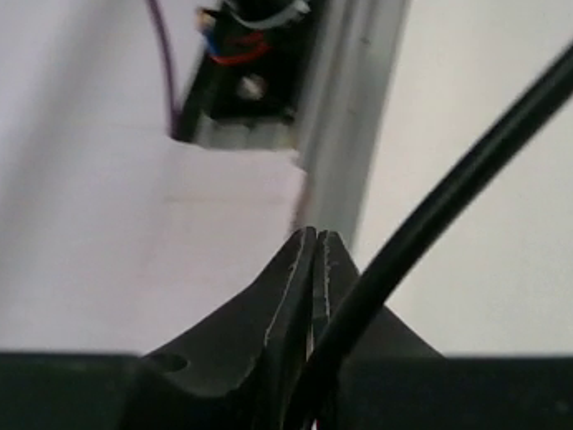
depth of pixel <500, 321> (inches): 12
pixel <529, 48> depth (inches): 14
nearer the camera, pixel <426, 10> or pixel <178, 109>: pixel <426, 10>
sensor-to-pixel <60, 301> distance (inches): 17
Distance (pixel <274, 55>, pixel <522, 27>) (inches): 6
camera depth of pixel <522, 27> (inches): 14
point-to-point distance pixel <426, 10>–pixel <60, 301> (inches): 12
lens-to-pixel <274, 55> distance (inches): 17
